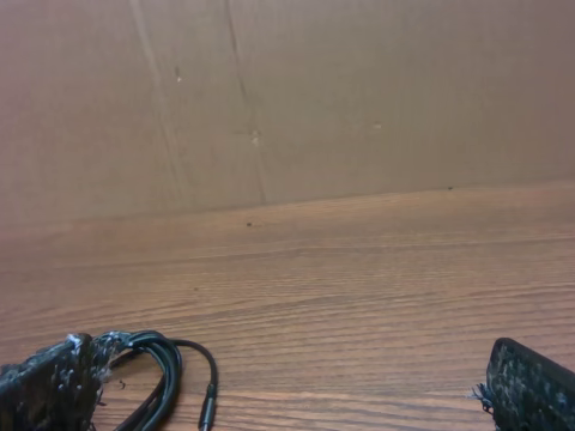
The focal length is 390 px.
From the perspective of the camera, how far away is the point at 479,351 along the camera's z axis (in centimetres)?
31.1

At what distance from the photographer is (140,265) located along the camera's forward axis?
0.547 metres

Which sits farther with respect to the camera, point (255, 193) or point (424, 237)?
point (255, 193)

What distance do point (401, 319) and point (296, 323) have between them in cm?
10.1

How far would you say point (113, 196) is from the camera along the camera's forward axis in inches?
28.07

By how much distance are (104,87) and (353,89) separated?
395 millimetres

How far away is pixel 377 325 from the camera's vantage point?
0.359m

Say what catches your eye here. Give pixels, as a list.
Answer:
- cables (171, 369)

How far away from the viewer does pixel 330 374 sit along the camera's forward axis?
12.57 inches

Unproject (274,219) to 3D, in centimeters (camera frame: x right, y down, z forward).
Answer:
(-1.9, 0.6, 60.4)

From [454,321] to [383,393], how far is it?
10.2 centimetres

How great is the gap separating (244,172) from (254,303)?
28.0 centimetres

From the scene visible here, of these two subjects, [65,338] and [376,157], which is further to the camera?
[376,157]

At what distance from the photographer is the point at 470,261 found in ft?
1.381

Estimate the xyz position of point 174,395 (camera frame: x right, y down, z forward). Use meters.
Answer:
(-0.091, 0.146, 0.316)

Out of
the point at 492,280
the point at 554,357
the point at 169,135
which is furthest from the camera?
the point at 169,135

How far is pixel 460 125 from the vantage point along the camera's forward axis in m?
0.557

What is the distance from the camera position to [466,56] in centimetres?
51.8
